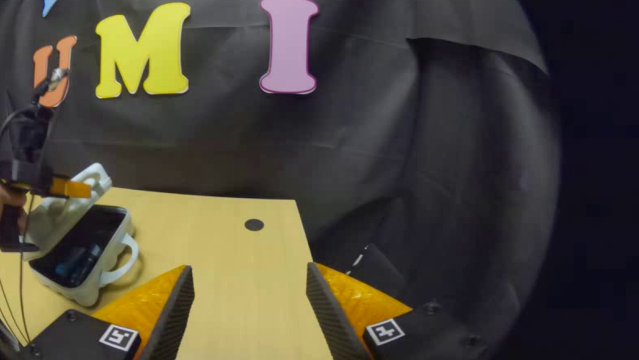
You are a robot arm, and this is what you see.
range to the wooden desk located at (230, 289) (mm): 519
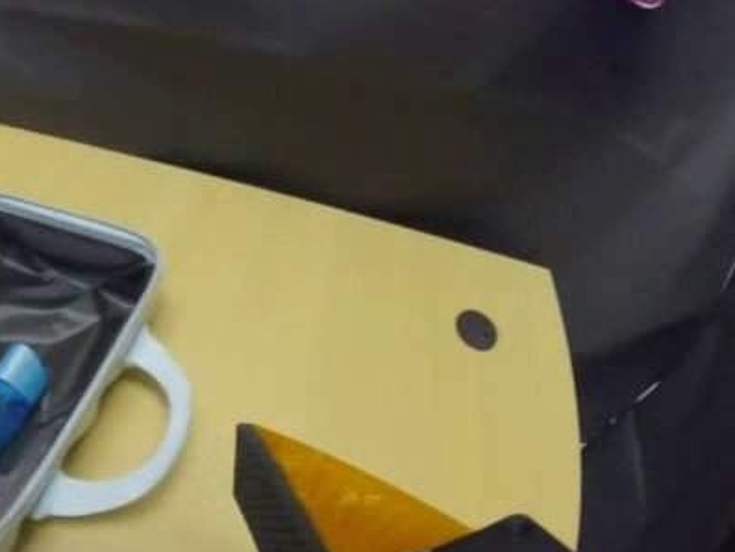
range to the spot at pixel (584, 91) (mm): 666
